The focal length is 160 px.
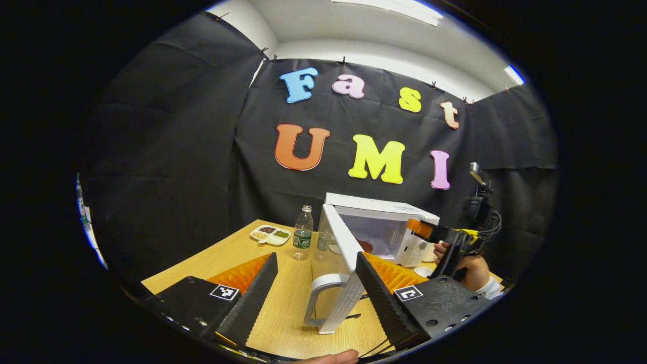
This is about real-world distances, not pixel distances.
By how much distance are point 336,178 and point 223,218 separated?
68.2 centimetres

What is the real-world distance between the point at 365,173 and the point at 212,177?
0.815 m

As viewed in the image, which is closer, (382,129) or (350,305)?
(350,305)

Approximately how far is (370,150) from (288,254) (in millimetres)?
737

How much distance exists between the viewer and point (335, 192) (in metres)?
0.872

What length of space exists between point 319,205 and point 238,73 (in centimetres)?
100.3

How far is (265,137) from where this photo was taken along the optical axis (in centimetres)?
82.9

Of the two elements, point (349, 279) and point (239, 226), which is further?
point (239, 226)

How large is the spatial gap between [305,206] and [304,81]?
923mm

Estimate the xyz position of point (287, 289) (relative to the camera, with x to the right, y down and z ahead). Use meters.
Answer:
(-0.085, 0.300, 0.319)

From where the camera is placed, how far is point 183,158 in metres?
0.505

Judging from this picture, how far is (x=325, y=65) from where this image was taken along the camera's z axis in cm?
86.4

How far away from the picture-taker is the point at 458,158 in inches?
31.89

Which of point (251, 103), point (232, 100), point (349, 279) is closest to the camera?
point (349, 279)

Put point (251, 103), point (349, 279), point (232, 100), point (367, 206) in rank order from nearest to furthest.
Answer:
point (349, 279), point (367, 206), point (232, 100), point (251, 103)

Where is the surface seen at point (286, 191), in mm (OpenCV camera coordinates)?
(-185, 44, 852)

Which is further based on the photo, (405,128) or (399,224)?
(405,128)

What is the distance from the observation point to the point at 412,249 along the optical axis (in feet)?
1.443

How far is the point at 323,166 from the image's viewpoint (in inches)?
34.38

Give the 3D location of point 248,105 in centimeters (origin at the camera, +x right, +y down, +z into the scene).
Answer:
(-42.9, -52.7, 78.5)

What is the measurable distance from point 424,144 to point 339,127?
567 mm

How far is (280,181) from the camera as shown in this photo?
84.6cm

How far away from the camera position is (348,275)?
13.7cm
